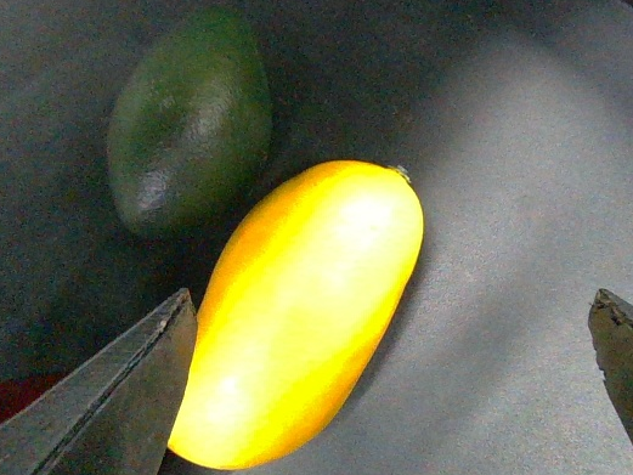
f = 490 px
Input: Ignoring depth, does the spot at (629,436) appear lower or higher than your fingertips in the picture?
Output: In the picture, the spot at (629,436) appears lower than the fingertips.
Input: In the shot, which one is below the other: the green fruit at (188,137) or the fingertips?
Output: In the shot, the fingertips are below the green fruit at (188,137).
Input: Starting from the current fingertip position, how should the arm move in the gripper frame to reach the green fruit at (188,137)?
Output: Should be 0.061 metres to the left, 0.002 metres up and 0.079 metres forward.
